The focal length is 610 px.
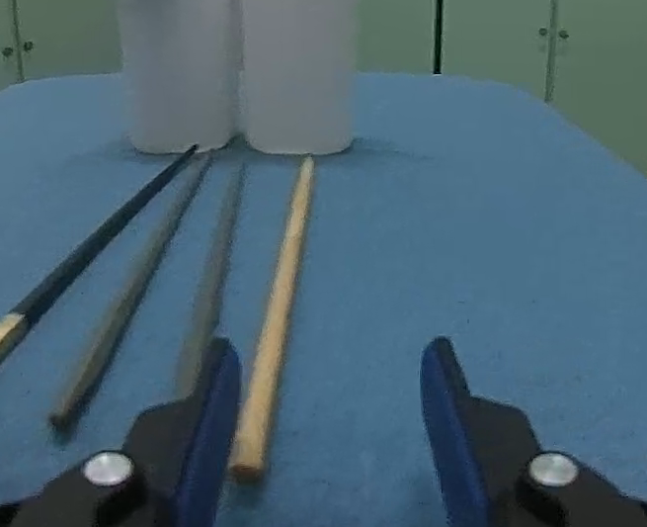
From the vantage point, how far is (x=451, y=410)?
9.8cm

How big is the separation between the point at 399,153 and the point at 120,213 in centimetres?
17.2

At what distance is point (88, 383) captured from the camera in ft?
0.518

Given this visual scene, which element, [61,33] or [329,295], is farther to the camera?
[61,33]

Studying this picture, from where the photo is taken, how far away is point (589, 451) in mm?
138

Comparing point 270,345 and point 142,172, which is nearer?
point 270,345

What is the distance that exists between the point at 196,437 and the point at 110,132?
36.8 centimetres

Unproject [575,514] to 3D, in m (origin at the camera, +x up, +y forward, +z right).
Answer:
(-0.033, 0.068, 0.032)

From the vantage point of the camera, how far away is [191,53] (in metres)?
0.339

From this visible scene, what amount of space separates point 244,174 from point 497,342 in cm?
18.2

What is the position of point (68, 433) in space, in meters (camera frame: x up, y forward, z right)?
(-0.046, 0.146, -0.067)

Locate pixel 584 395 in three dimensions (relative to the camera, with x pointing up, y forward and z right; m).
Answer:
(-0.039, 0.158, 0.073)

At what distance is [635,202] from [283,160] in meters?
0.198

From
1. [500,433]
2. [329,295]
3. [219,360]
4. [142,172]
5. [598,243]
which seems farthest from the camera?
[142,172]

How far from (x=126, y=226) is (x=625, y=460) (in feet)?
0.718

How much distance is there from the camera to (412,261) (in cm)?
23.2

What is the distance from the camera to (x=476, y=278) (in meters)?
0.219

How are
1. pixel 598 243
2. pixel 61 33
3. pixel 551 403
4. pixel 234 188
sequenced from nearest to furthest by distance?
pixel 551 403
pixel 598 243
pixel 234 188
pixel 61 33

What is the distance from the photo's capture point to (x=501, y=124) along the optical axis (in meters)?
0.434

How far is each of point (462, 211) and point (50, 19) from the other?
170.3cm

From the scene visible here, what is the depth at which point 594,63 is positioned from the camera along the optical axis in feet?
5.196

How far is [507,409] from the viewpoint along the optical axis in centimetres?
9.6

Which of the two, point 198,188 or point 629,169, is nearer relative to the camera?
point 198,188
